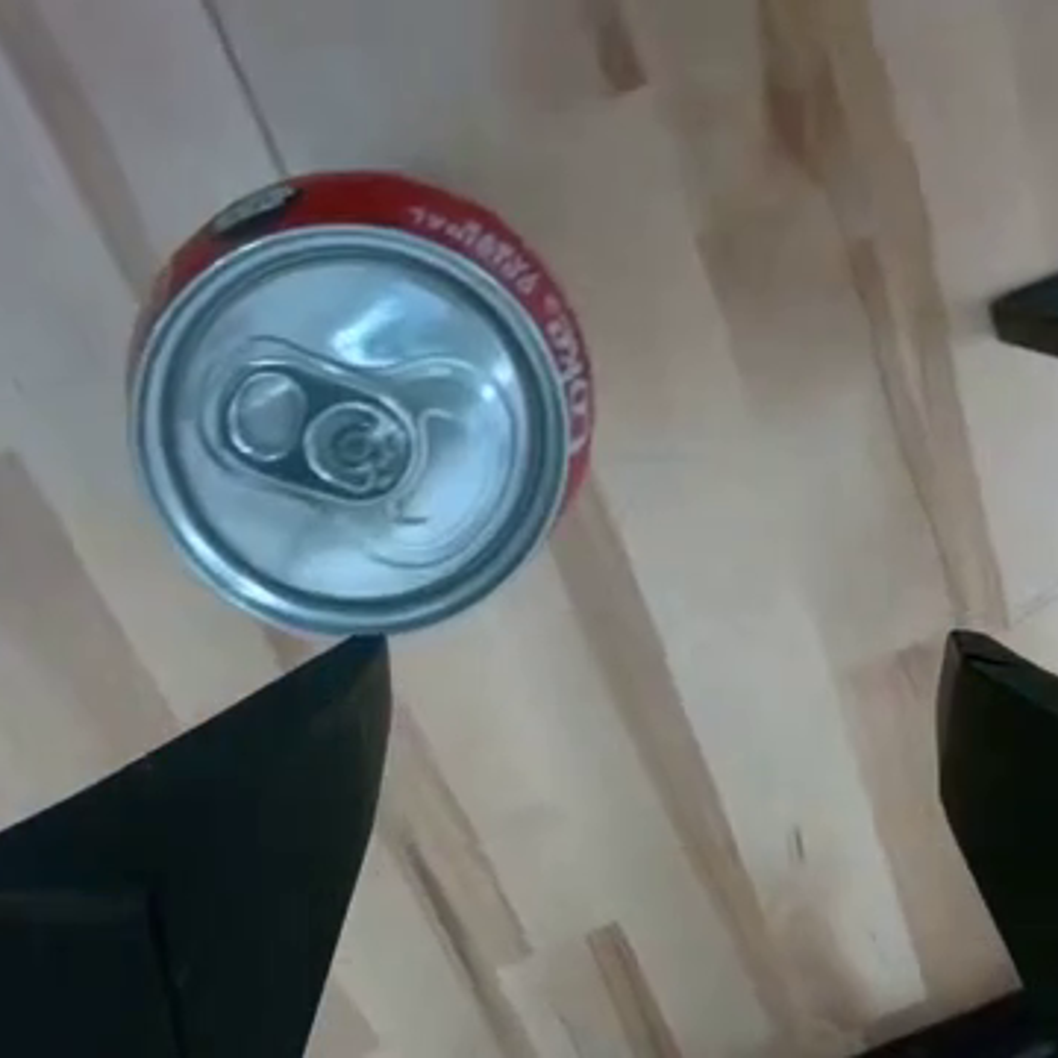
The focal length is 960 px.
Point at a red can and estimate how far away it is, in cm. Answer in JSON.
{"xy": [357, 398], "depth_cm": 11.9}
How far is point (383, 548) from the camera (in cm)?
12.6
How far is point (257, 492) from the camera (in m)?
0.122
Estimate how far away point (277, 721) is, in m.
0.081
